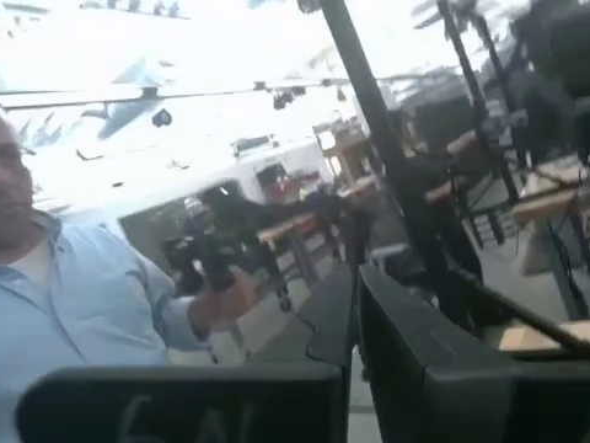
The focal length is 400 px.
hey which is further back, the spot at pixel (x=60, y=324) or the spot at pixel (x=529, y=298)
The spot at pixel (x=529, y=298).
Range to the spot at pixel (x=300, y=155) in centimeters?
Approximately 471.7 centimeters.
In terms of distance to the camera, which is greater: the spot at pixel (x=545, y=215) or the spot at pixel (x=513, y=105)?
The spot at pixel (x=545, y=215).
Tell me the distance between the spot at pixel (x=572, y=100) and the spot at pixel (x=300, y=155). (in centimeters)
Approximately 444.0 centimeters.
